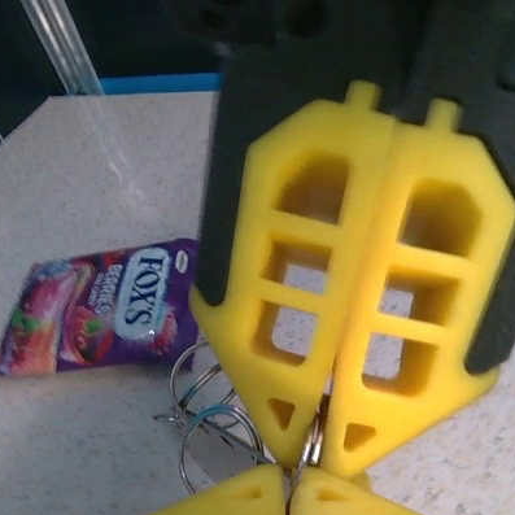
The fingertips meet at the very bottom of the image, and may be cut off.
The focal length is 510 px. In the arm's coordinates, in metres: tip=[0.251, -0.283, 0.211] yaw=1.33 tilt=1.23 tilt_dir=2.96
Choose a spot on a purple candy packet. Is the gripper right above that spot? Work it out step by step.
Purple candy packet: pixel (101, 313)
Going straight down, the gripper lands: below the picture
Gap right in the picture ≈ -0.169 m
Gap up in the picture ≈ 0.216 m
Picture right, in the arm's axes = (cos(yaw), sin(yaw)) = (cos(1.33), sin(1.33)) = (0.238, 0.971)
Picture up, in the arm's axes = (-sin(yaw), cos(yaw)) = (-0.971, 0.238)
Move = gap right * picture right + gap up * picture up = -0.169 * (0.238, 0.971) + 0.216 * (-0.971, 0.238) = (-0.250, -0.113) m
New position = tip + move = (0.251, -0.283) + (-0.250, -0.113) = (0.001, -0.396) m
Length of the move = sqrt((-0.250)^2 + (-0.113)^2) = 0.274 m
Lined up (within 0.02 m)? 0.274 >= 0.02, so no
